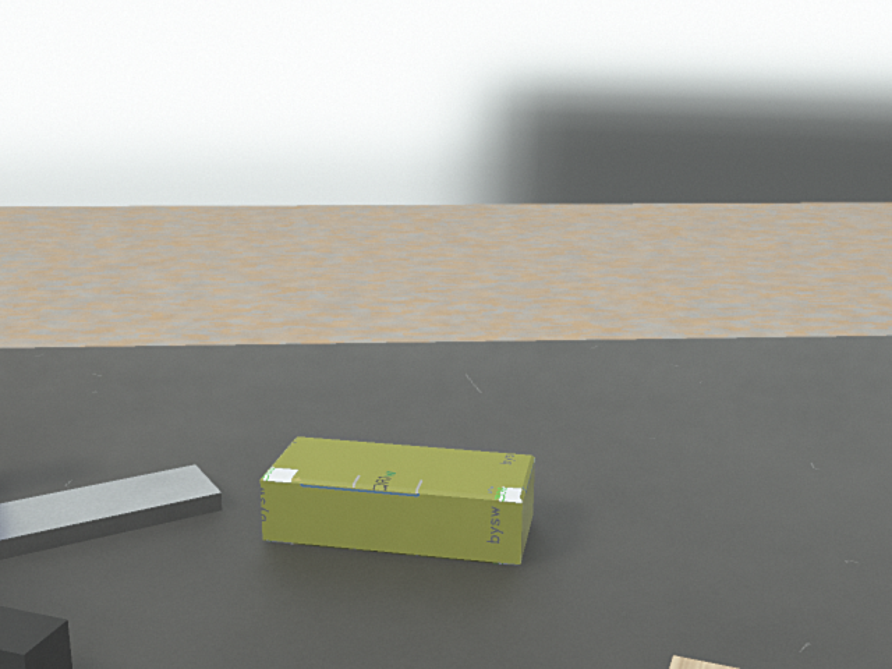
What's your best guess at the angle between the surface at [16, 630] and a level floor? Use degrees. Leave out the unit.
0
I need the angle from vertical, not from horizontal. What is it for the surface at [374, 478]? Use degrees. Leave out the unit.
89
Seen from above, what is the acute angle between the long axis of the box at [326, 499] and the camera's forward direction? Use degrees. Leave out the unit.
80
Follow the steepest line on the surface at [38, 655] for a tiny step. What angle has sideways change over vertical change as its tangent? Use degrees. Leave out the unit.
1
